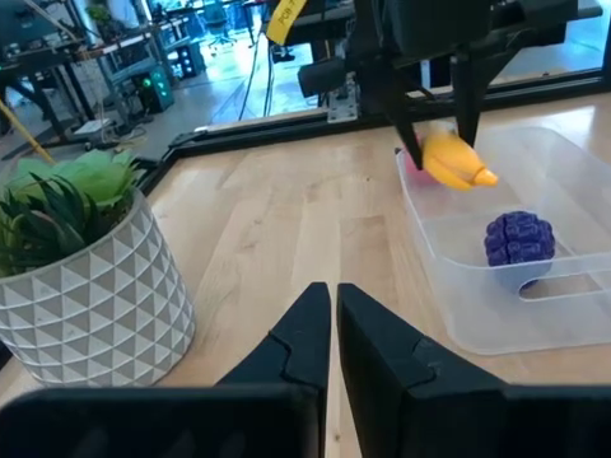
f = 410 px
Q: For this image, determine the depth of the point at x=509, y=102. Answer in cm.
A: The camera is 67.0 cm from the point at x=509, y=102.
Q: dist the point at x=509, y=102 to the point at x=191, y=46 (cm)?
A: About 459.9 cm, straight-line.
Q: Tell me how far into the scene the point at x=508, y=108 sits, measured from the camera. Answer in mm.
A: Around 671 mm.
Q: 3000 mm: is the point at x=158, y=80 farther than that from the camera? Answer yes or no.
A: yes
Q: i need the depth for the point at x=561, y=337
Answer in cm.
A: Maybe 27.7 cm.
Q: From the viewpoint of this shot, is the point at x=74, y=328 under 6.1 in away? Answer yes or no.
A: no
